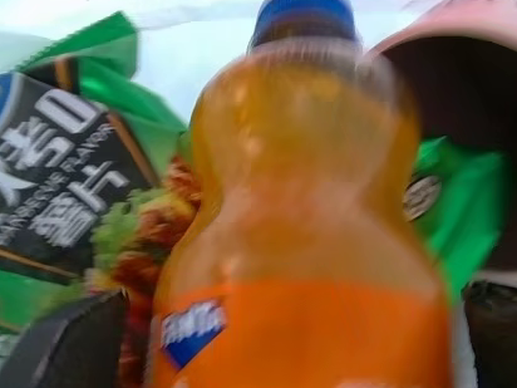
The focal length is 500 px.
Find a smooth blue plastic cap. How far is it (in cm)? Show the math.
Pixel: (296, 0)
Opposite edges: (257, 15), (352, 9)
Size in pixels = √((352 − 257)² + (15 − 9)²) = 95 px
Real size ≈ 2.4 cm
Depth = focal length × real size / size in pixels = 500 × 2.4 / 95 = 12.6 cm
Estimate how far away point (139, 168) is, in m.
0.140
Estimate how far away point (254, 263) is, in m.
0.079
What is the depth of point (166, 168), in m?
0.140
